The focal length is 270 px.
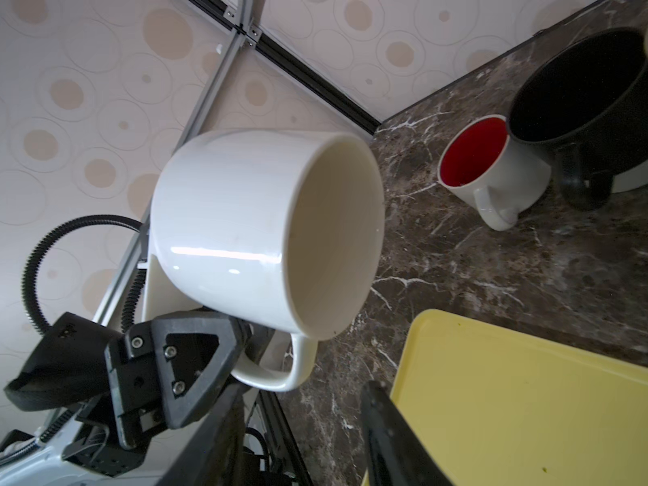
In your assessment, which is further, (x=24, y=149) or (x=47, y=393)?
(x=24, y=149)

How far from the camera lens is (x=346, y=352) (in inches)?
19.39

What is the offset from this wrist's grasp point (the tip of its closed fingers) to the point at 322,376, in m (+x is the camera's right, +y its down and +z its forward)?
(0.005, 0.190, 0.429)

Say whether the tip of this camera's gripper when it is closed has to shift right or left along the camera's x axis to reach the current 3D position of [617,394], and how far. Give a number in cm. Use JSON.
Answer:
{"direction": "right", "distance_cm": 21.9}

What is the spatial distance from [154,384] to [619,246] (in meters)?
0.380

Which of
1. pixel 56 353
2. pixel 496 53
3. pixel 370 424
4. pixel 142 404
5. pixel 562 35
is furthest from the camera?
pixel 496 53

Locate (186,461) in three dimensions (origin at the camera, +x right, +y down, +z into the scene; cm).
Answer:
(-3.1, 4.6, 5.9)

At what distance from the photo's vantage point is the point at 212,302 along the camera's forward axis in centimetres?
12.1

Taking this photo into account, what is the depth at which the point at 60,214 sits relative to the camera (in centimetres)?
53.3

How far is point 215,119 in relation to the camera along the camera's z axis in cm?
65.3

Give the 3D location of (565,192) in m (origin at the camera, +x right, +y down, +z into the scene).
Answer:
(0.185, -0.036, 0.224)

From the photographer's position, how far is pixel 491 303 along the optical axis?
0.318 meters

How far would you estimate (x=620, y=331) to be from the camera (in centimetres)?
22.8

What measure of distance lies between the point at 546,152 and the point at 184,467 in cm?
30.0

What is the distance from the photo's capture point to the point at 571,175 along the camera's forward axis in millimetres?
218

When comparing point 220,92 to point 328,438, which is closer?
point 328,438

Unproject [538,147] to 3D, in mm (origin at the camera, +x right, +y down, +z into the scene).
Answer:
(173, -73, 234)

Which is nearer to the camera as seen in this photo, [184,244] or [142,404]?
[184,244]

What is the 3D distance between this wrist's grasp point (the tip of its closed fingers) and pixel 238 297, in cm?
4.1

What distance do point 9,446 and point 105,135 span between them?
53.1 centimetres

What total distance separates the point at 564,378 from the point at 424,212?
276 mm

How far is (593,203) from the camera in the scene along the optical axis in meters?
0.221

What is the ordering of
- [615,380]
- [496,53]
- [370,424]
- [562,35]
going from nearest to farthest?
[370,424] → [615,380] → [562,35] → [496,53]

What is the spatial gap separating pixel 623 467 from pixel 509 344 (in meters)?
0.098

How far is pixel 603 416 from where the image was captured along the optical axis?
215mm

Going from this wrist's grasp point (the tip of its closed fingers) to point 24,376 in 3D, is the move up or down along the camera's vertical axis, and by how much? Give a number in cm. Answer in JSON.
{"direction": "down", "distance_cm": 3.9}

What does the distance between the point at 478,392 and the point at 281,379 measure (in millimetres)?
246
